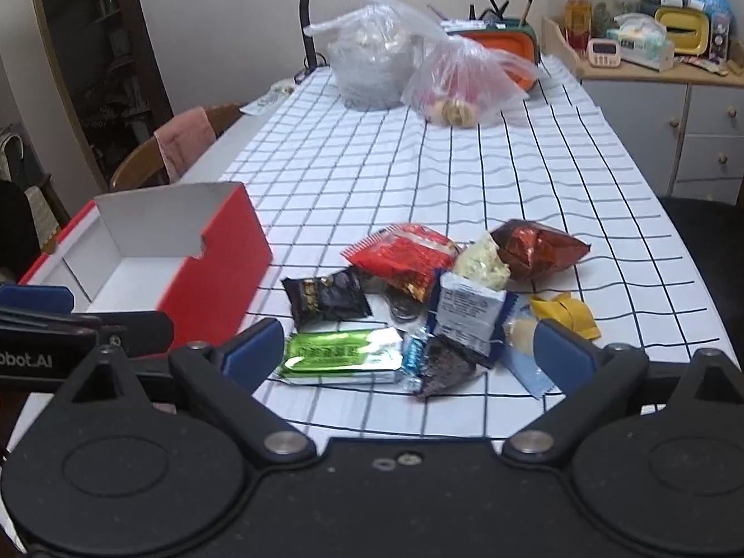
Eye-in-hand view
With 12 o'clock as straight ahead, which is closer to the direction of the empty red box seen at <223, 258> for a viewer at the camera looking where it looks: 9 o'clock or 3 o'clock? 9 o'clock
Which way does the empty red box seen at <223, 258> travel if it's shoved inward, toward the photo's middle, right or left? right
Measuring each object's horizontal distance from the right edge of the image, which is farther, the white-and-blue packet seen at <468, 308> or the green bar? the green bar
Suppose the white-and-blue packet seen at <468, 308> gets packed so it sits right over the black packet seen at <326, 301>. In the photo, does the white-and-blue packet seen at <468, 308> move left or right? left
